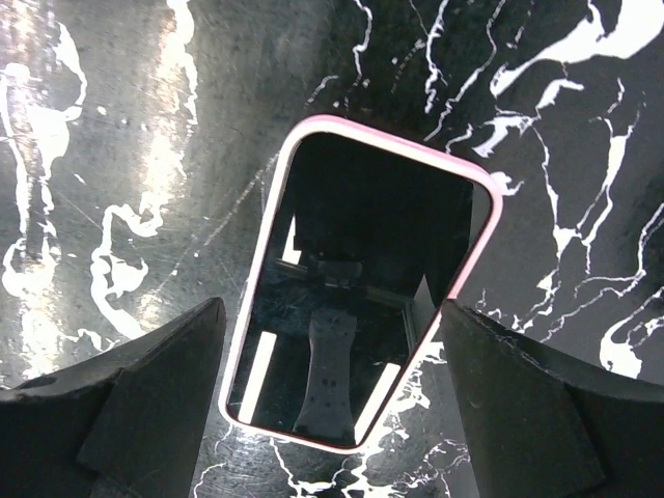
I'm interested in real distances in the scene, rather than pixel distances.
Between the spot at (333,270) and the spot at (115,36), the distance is 10.4 cm.
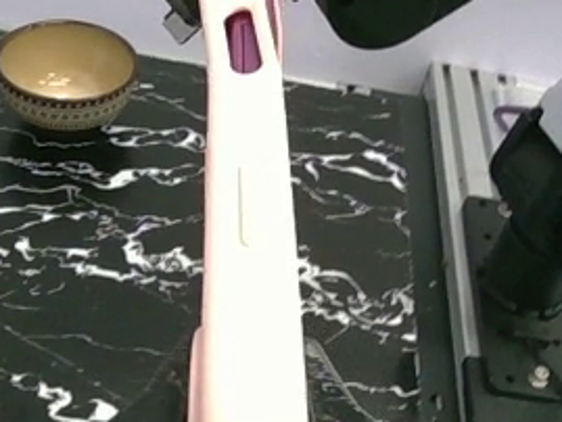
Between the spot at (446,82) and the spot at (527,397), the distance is 38.6 cm.
